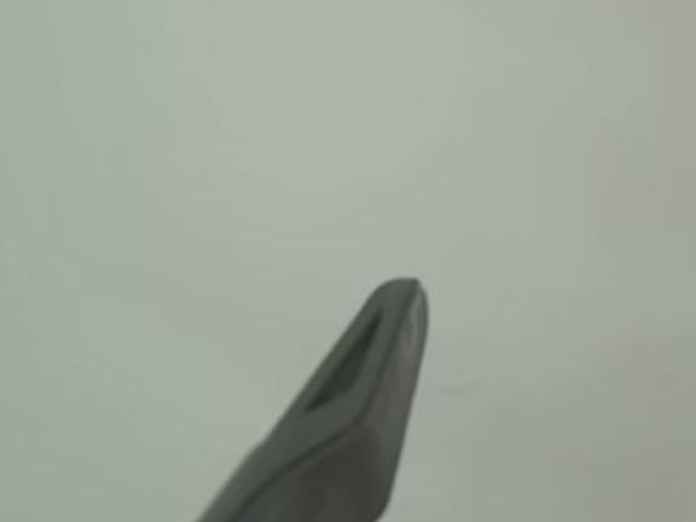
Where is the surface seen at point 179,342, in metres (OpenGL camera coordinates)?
(-0.133, -0.067, -0.720)

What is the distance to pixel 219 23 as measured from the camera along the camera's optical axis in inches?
22.90

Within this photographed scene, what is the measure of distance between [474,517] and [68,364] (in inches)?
15.15

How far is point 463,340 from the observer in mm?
679

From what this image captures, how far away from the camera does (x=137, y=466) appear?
2.604 feet

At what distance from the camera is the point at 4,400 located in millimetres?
775

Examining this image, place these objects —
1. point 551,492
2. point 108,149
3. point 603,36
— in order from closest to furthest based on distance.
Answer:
point 603,36 → point 108,149 → point 551,492

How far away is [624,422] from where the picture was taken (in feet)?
2.29

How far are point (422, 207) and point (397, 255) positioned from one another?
4.8cm

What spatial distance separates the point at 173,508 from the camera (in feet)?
2.67

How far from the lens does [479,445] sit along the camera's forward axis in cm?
73.2

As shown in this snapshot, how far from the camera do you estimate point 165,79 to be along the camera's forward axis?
60.8cm

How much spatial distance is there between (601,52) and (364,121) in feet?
0.59

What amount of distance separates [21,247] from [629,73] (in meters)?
0.48

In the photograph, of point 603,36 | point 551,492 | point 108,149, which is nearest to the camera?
point 603,36

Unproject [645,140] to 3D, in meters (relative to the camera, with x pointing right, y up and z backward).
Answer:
(0.221, 0.093, -0.567)

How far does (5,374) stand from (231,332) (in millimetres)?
193

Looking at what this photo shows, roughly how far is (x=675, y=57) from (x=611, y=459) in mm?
393

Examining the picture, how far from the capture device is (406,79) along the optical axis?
1.897 feet

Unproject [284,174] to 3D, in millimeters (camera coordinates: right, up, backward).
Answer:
(-45, 65, -629)

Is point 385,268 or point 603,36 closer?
point 603,36

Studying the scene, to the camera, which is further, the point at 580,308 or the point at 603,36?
the point at 580,308
